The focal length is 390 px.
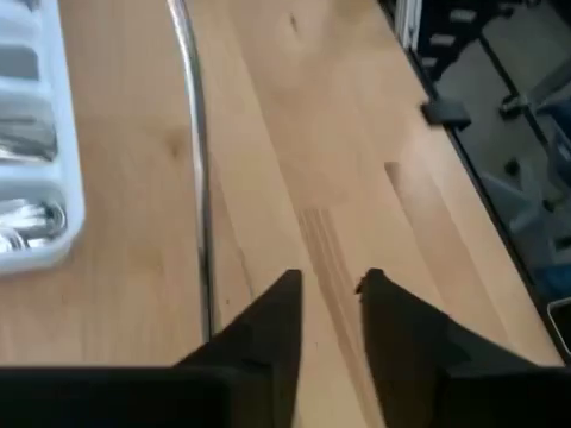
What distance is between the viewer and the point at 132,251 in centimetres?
22.9

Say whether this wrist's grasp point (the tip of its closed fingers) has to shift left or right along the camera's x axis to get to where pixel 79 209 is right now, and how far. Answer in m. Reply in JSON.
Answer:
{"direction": "left", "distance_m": 0.111}

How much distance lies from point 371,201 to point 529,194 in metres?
1.46

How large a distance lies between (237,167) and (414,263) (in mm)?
151

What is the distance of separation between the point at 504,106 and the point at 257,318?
2.23 metres

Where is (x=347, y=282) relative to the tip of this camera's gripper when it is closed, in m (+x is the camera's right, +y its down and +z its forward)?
(0.028, 0.027, 0.155)

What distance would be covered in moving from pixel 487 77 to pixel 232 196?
7.195ft

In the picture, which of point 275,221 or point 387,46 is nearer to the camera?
point 275,221

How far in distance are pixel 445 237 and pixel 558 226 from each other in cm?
145.9

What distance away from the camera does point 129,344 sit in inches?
8.14

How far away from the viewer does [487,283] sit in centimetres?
30.4

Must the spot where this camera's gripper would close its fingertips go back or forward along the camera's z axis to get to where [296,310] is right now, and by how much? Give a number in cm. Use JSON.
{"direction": "back", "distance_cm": 3.3}

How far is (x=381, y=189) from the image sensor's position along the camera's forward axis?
31.2 centimetres

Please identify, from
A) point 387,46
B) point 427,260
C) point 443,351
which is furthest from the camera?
point 387,46

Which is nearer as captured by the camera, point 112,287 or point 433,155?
point 112,287

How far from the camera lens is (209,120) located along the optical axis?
288mm

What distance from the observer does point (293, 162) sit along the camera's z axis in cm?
29.5

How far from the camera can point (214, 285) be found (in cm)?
23.4

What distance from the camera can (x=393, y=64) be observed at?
39.2cm

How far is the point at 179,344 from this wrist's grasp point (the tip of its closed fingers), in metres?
0.14

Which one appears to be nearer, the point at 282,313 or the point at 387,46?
the point at 282,313

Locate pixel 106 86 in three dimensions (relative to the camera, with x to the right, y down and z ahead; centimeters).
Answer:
(-12.4, -8.9, 27.3)

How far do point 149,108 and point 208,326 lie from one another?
0.16 metres

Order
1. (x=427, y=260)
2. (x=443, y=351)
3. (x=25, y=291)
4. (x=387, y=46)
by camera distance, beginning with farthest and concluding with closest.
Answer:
1. (x=387, y=46)
2. (x=427, y=260)
3. (x=25, y=291)
4. (x=443, y=351)

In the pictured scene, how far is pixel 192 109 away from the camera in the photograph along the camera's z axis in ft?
0.93

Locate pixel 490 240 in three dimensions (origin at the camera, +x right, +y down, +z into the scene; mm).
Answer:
(179, 23, 326)

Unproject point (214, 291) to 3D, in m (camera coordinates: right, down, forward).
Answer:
(-0.042, 0.047, 0.232)
